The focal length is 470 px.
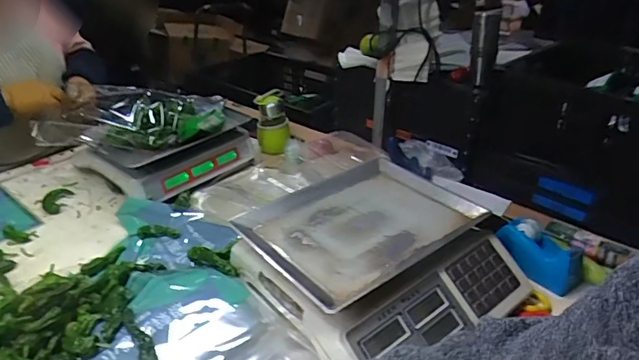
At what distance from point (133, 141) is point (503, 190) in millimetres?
759

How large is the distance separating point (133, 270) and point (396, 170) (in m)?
0.493

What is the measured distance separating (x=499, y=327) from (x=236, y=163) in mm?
807

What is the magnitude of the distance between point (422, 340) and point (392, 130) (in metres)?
0.553

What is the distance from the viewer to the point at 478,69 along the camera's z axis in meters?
1.092

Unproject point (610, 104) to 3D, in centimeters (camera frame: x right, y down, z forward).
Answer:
(53.8, -14.0, 86.5)

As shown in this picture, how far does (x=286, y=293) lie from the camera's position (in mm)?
656

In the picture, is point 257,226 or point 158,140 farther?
point 158,140

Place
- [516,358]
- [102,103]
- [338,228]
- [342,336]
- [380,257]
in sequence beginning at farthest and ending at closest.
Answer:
[102,103] → [338,228] → [380,257] → [342,336] → [516,358]

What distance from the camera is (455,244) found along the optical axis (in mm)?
714

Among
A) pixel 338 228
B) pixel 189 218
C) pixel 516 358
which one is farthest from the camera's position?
pixel 189 218

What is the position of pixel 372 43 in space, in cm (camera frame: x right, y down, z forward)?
(12.2, -31.5, 107.9)

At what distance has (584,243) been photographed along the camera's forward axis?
851 millimetres

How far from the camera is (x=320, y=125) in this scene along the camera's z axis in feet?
4.142

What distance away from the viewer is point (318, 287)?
0.613 metres

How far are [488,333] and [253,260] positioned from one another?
413mm

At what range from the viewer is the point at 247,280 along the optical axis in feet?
2.436

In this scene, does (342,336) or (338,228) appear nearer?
(342,336)

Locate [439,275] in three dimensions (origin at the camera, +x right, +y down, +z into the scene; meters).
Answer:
(0.175, 0.139, 0.682)

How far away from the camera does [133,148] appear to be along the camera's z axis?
95.8 cm

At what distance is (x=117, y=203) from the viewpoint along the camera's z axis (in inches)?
38.23

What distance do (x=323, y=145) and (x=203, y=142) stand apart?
0.259m

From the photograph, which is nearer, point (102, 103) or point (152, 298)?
point (152, 298)
